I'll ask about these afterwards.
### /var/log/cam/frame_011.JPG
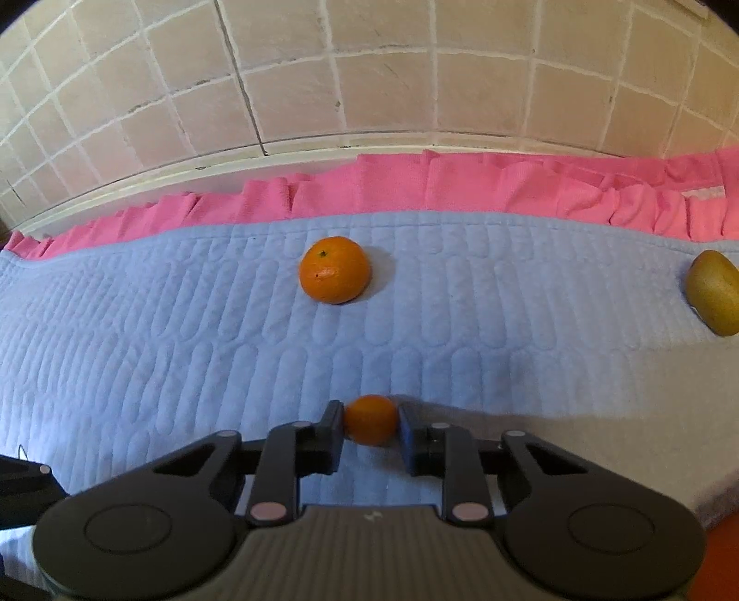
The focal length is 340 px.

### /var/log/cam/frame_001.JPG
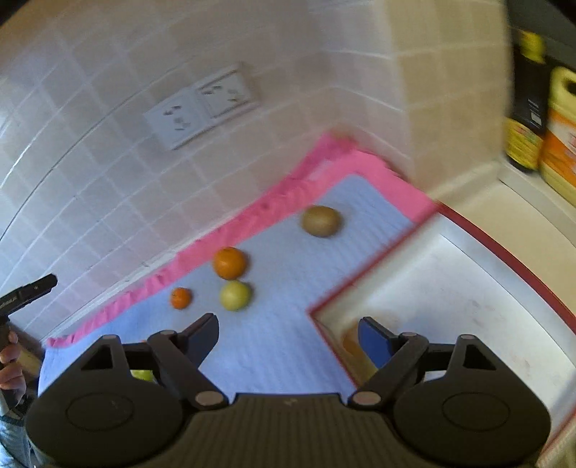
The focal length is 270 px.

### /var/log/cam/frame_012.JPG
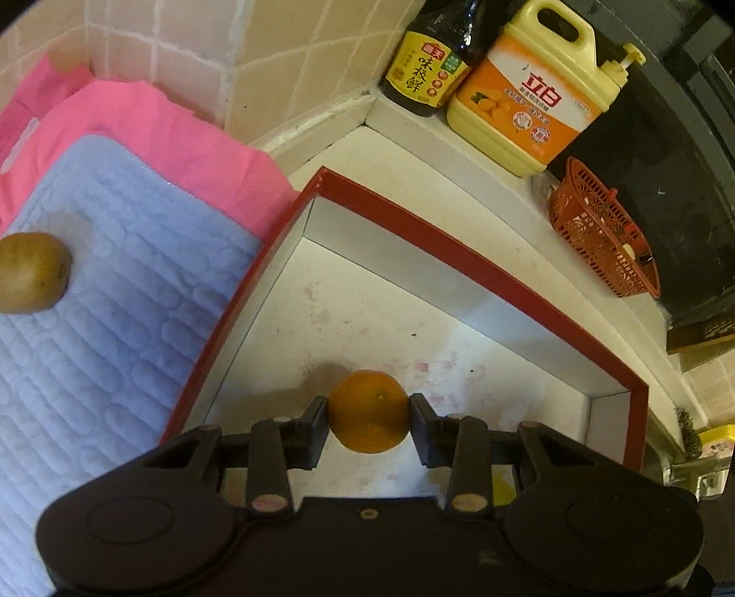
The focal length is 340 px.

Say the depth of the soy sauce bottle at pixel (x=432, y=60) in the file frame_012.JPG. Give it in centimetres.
29.3 cm
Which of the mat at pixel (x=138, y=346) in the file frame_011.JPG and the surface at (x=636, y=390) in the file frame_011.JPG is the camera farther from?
The mat at pixel (x=138, y=346) in the file frame_011.JPG
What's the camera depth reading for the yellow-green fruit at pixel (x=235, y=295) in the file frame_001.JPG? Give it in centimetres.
39.6 cm
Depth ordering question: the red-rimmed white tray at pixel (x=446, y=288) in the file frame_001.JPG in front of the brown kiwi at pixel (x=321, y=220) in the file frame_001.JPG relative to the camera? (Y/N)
Y
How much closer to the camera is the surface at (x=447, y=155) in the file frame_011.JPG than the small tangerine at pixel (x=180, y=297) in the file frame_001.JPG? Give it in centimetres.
20.3 cm
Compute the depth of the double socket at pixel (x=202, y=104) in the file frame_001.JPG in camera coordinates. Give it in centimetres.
37.7 cm
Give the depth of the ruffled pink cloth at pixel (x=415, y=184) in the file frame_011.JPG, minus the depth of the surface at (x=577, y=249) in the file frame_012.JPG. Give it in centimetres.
-13.6 cm
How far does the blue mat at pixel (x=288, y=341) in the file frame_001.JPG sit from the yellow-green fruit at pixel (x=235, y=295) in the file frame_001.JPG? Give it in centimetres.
10.7 cm
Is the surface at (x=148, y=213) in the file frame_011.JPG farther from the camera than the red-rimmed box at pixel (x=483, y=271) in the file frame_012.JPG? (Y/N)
Y
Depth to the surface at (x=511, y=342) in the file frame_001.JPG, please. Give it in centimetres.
22.4 cm
